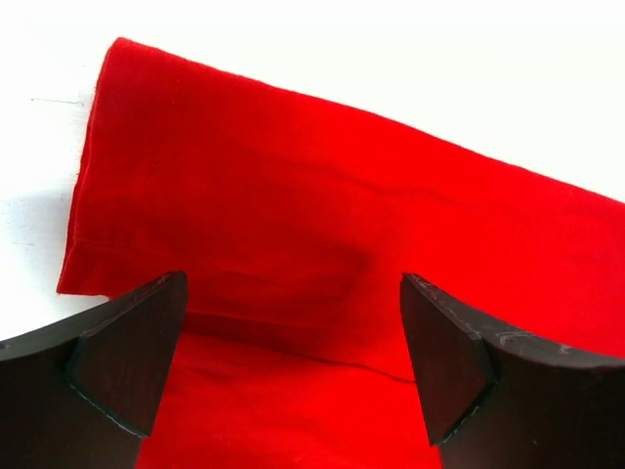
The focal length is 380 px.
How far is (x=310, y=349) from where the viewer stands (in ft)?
0.63

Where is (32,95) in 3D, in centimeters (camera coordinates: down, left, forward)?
(-4.8, 9.2, 12.8)

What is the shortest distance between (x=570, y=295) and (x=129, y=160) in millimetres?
241

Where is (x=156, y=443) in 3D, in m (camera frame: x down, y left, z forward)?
(0.100, 0.072, 0.185)

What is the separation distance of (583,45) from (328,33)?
0.364ft

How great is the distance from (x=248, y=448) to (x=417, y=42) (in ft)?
0.67

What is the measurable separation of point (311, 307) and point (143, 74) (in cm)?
11.6

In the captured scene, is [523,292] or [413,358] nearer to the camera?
[413,358]

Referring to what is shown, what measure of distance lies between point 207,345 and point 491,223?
0.489 ft

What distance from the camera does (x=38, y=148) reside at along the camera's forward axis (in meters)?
0.14

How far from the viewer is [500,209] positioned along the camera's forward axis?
0.19m

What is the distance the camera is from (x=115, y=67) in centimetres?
12.8

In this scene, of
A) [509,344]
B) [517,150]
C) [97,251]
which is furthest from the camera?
[517,150]

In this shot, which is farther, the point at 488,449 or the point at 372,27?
the point at 372,27

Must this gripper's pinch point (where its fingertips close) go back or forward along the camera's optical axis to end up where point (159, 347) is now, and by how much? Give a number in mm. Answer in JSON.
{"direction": "back", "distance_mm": 25}

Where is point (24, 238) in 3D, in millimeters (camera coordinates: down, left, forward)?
(0, 108, 147)

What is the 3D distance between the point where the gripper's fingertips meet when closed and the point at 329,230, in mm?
30

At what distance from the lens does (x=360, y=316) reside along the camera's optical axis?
0.19 meters

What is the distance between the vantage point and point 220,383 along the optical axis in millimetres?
184

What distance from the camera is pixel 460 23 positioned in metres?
0.15

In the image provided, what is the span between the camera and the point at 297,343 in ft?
0.62

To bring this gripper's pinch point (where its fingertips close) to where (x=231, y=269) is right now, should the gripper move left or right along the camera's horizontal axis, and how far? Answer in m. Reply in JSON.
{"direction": "left", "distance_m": 0.025}

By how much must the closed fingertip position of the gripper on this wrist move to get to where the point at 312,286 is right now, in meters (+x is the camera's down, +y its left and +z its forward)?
(0.005, -0.008, 0.025)

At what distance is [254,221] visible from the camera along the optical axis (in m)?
0.16

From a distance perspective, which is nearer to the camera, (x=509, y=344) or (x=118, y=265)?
(x=509, y=344)

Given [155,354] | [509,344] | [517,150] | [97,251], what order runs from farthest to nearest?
[517,150] → [97,251] → [155,354] → [509,344]
